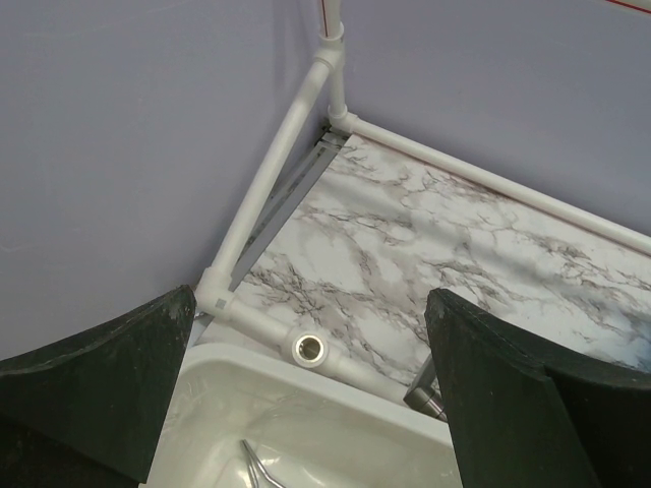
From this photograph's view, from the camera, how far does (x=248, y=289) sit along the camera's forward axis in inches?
19.83

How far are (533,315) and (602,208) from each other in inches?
9.57

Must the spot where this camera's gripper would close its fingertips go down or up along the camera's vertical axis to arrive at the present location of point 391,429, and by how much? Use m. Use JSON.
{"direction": "down", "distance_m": 0.103}

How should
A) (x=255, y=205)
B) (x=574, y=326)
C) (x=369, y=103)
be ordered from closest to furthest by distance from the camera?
(x=255, y=205)
(x=574, y=326)
(x=369, y=103)

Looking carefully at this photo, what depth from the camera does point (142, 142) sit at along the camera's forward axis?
0.328 meters

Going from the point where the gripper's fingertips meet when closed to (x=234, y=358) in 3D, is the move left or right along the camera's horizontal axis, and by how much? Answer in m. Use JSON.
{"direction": "left", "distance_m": 0.057}

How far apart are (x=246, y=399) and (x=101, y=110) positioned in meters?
0.241

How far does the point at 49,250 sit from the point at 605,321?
0.650 m

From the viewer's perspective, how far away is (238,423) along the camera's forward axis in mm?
386

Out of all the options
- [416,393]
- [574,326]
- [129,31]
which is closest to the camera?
[129,31]

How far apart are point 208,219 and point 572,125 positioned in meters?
0.516

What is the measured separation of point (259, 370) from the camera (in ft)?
0.880

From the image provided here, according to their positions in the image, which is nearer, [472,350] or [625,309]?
[472,350]

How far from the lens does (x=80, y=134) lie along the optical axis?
26.7cm

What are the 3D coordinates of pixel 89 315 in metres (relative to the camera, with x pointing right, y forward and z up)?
(-0.218, 0.360, -0.061)

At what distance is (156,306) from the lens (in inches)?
4.73

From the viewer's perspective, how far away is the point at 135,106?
303mm

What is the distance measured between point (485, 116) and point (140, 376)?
24.63 inches

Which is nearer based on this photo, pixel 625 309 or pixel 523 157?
pixel 625 309

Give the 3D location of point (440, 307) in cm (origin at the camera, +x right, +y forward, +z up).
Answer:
(3.7, 12.9, -1.9)

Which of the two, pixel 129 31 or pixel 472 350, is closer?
pixel 472 350

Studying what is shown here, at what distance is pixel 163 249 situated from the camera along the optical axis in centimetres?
43.0

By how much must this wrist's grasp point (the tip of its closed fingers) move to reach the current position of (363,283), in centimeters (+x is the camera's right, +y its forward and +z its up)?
(5.4, 38.3, -2.7)

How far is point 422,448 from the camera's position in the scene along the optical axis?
0.276 m

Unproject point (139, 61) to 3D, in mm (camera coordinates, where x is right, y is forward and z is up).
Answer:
(-137, 287, 136)

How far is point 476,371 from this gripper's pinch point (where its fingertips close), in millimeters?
67

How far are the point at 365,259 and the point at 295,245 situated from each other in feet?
0.326
